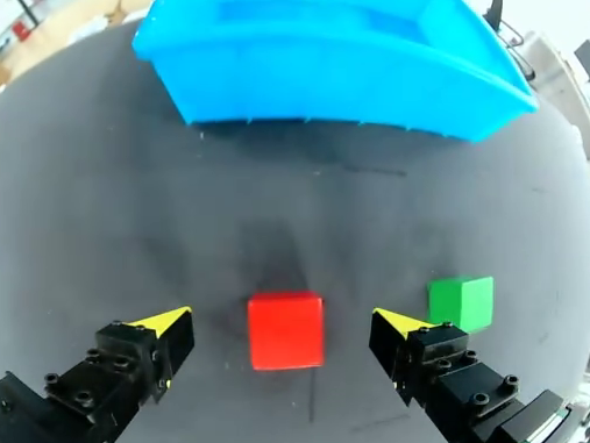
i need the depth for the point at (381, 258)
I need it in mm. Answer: 129 millimetres
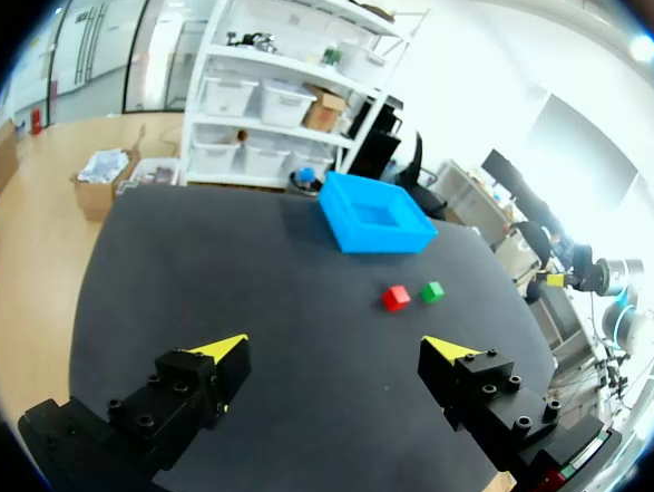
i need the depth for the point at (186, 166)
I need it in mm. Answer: 1249 millimetres
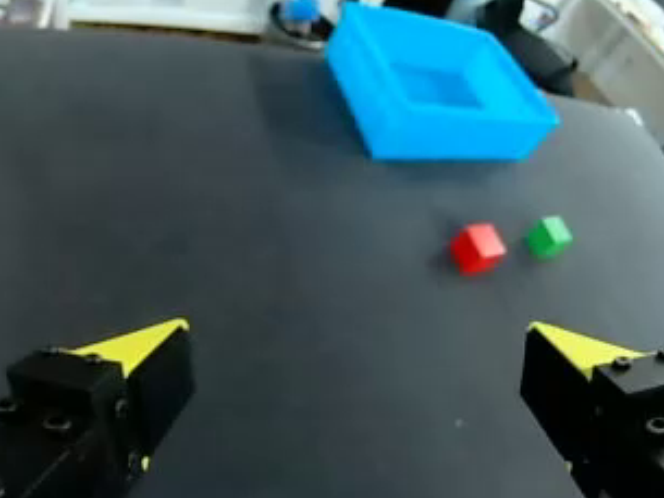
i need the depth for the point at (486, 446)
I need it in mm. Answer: 297 millimetres
